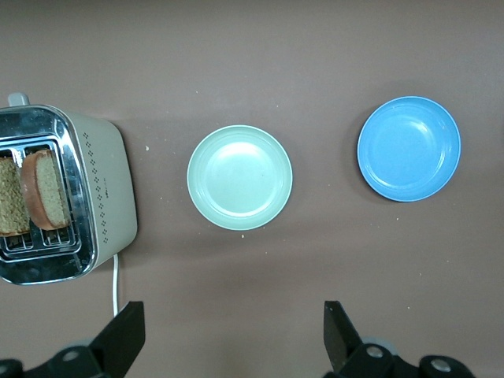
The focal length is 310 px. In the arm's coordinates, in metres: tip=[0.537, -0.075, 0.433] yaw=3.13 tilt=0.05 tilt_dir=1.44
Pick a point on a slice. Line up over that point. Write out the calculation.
Slice: pixel (42, 190)
Going straight down, the gripper lands at: (250, 194)
Error right in the picture ≈ -0.259 m
Error up in the picture ≈ 0.039 m
Picture right, in the arm's axes = (cos(yaw), sin(yaw)) = (cos(3.13), sin(3.13)) = (-1.000, 0.012)
Picture up, in the arm's axes = (-sin(yaw), cos(yaw)) = (-0.012, -1.000)
Move = error right * picture right + error up * picture up = -0.259 * (-1.000, 0.012) + 0.039 * (-0.012, -1.000) = (0.259, -0.042) m
Goal = tip + move = (0.537, -0.075) + (0.259, -0.042) = (0.796, -0.117) m
Length of the move = sqrt(0.259^2 + (-0.042)^2) = 0.262 m
Lined up to begin with (within 0.02 m)? 0.262 >= 0.02, so no
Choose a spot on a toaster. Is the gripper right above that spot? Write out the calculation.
Toaster: pixel (87, 145)
Going straight down, the gripper lands at: (250, 194)
Error right in the picture ≈ -0.231 m
Error up in the picture ≈ 0.096 m
Picture right, in the arm's axes = (cos(yaw), sin(yaw)) = (cos(3.13), sin(3.13)) = (-1.000, 0.012)
Picture up, in the arm's axes = (-sin(yaw), cos(yaw)) = (-0.012, -1.000)
Move = error right * picture right + error up * picture up = -0.231 * (-1.000, 0.012) + 0.096 * (-0.012, -1.000) = (0.230, -0.099) m
Goal = tip + move = (0.537, -0.075) + (0.230, -0.099) = (0.767, -0.174) m
Length of the move = sqrt(0.230^2 + (-0.099)^2) = 0.250 m
Lined up (within 0.02 m)? 0.250 >= 0.02, so no
